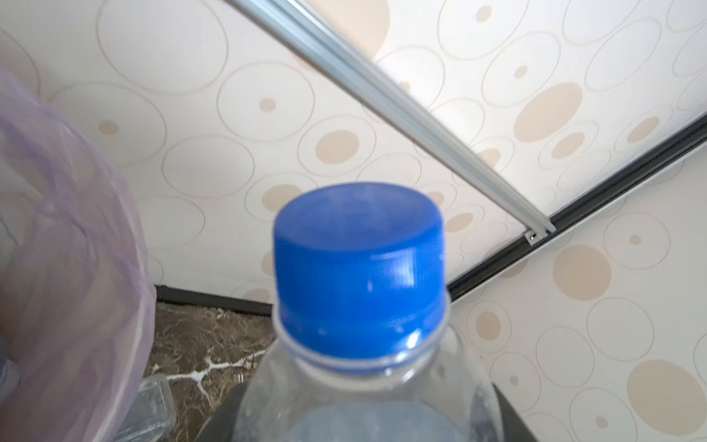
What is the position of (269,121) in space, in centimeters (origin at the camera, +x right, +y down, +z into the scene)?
(-9.6, -10.7, 43.4)

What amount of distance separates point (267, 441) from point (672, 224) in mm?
857

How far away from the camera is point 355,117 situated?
0.463 m

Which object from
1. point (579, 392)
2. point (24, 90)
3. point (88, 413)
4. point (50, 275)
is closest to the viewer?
point (88, 413)

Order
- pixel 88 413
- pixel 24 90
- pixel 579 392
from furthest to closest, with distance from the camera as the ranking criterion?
pixel 579 392
pixel 24 90
pixel 88 413

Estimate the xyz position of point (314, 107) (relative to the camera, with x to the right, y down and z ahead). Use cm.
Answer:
(-4.5, -12.4, 43.7)

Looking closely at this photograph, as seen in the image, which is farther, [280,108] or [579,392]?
[579,392]

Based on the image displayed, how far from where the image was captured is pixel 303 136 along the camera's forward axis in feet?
1.529

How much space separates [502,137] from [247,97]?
37.1 cm

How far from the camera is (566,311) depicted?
0.774 metres

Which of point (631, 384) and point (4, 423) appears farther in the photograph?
point (631, 384)

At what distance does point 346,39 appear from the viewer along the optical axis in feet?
1.155

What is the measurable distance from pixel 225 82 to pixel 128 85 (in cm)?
8.7

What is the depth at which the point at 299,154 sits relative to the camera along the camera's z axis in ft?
1.600

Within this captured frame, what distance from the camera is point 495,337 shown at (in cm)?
85.5

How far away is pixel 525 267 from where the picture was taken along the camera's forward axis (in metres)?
0.844

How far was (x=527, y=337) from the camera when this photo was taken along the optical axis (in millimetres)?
813

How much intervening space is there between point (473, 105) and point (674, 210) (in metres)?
0.484

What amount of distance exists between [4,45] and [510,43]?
48.5cm

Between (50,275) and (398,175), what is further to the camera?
(398,175)

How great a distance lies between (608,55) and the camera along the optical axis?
0.488 m

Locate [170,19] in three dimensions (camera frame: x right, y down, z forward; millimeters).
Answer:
(-157, -162, 322)

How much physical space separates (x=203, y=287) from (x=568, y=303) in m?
0.691
